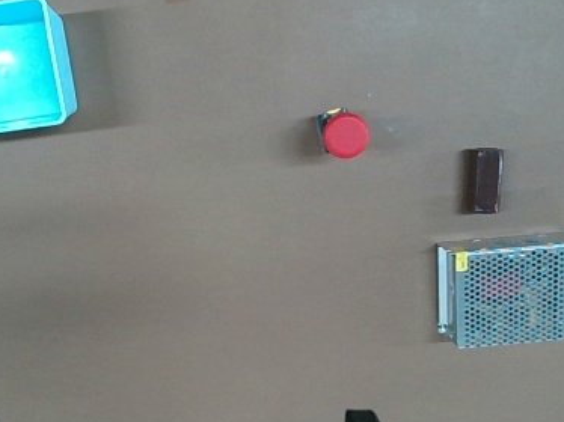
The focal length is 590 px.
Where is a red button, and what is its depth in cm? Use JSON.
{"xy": [347, 130], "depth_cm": 50.0}
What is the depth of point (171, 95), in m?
0.570
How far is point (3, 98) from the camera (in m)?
0.576
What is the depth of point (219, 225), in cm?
59.6
